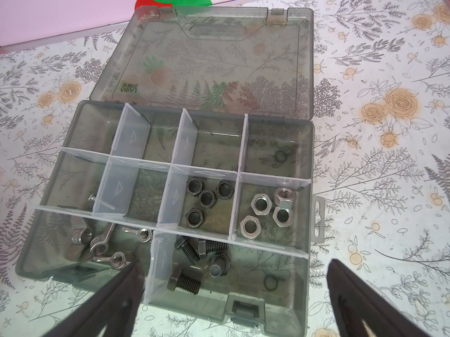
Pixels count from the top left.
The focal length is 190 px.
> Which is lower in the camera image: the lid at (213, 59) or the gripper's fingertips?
the gripper's fingertips
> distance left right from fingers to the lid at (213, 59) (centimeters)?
left 3.9 centimeters
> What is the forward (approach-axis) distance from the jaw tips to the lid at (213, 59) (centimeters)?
about 28.4 centimeters
